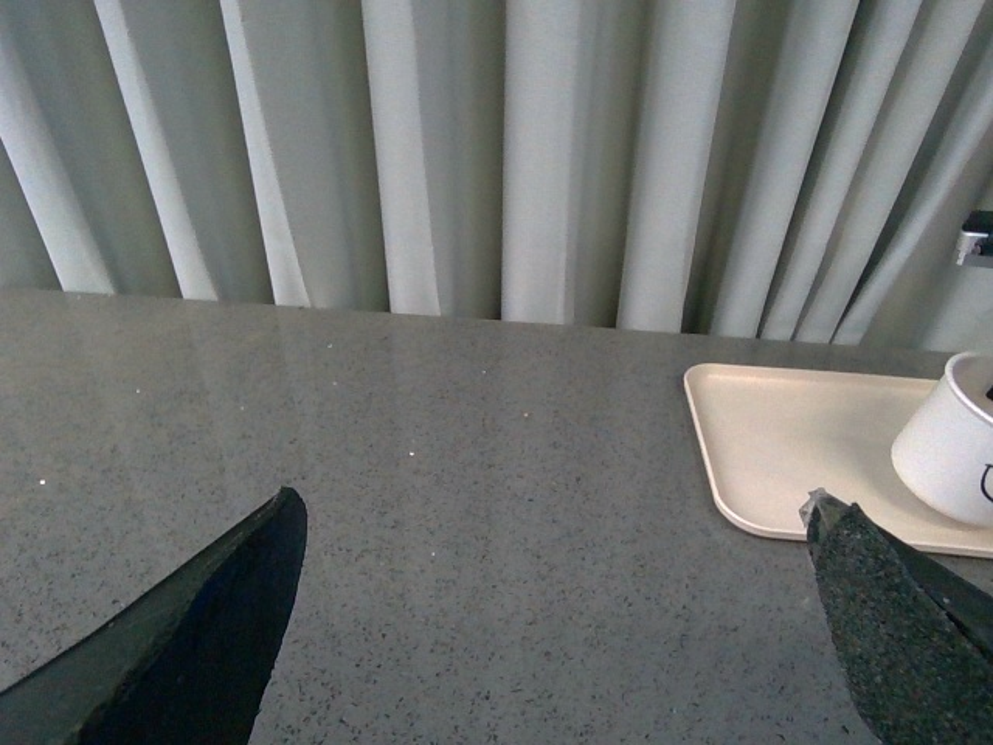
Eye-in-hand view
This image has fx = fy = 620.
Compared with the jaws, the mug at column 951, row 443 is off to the right.
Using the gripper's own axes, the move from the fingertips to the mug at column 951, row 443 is 27.7 cm right, 15.5 cm down and 23.5 cm forward.
